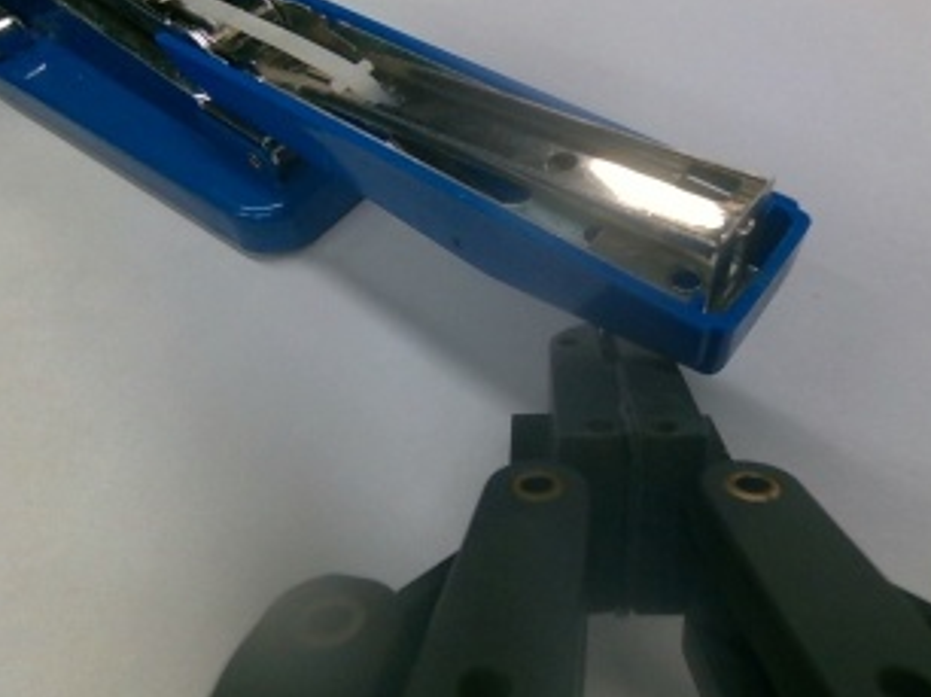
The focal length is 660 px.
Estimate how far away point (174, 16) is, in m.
0.122
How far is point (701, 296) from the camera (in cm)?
8.5
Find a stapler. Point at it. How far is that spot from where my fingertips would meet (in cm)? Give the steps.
Where the fingertips would meet: at (595, 375), depth ~ 11.2 cm
Stapler: at (260, 101), depth ~ 11.3 cm
Ahead = object depth - fingertip depth = 11.3 - 11.2 = 0.1 cm
Right of the fingertips ~ -5.7 cm
Down from the fingertips ~ -4.7 cm
Total distance = sqrt(ahead**2 + right**2 + down**2) = sqrt(0.1**2 + (-5.7)**2 + (-4.7)**2) = 7.4 cm
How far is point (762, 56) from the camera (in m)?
0.164
